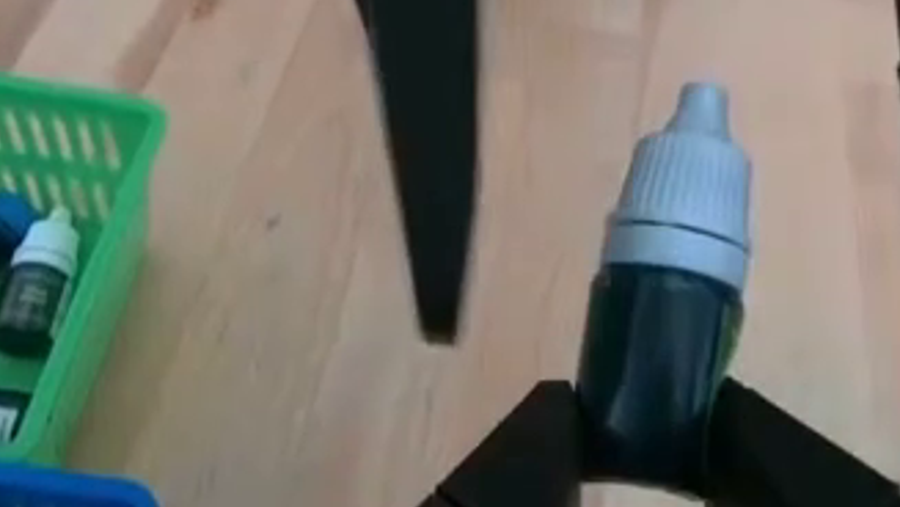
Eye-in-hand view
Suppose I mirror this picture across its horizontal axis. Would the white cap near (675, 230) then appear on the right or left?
right
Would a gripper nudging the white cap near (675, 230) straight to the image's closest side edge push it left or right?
right
